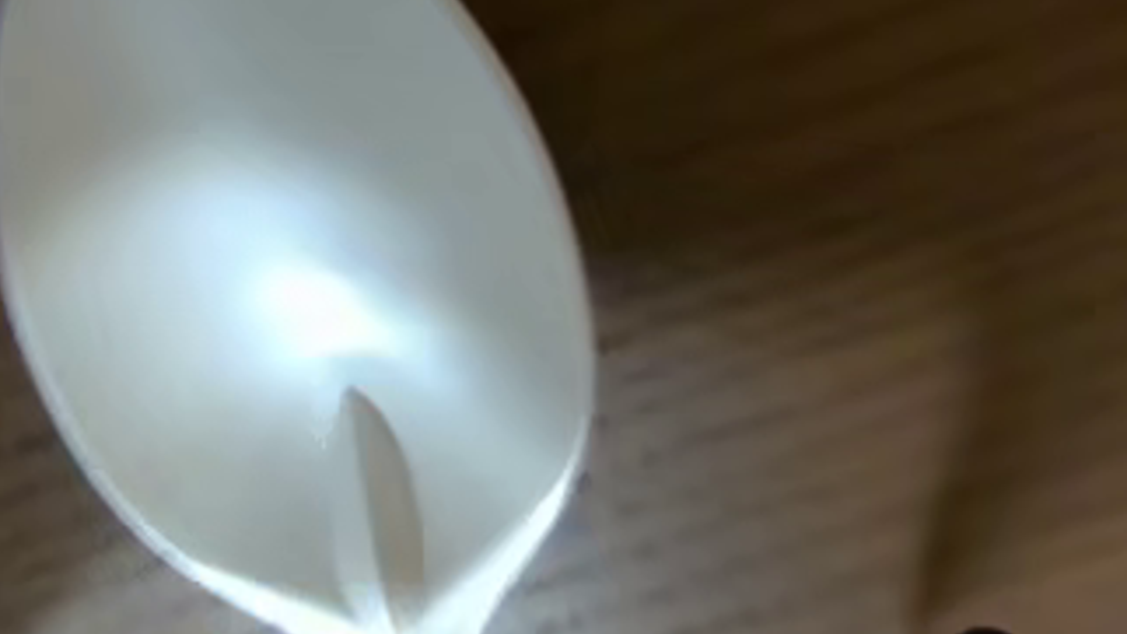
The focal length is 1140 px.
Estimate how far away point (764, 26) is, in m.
0.079
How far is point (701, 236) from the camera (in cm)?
8.6
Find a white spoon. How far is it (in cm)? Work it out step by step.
Position in the image: (278, 225)
Opposite edges: (100, 487), (580, 266)
Apparent size = sqrt((580 - 100)^2 + (487 - 266)^2) = 528 px
Actual size: about 4.0 cm
Depth = focal length * actual size / apparent size = 1140 * 4.0 / 528 = 8.6 cm
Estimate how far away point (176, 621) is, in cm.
10.0
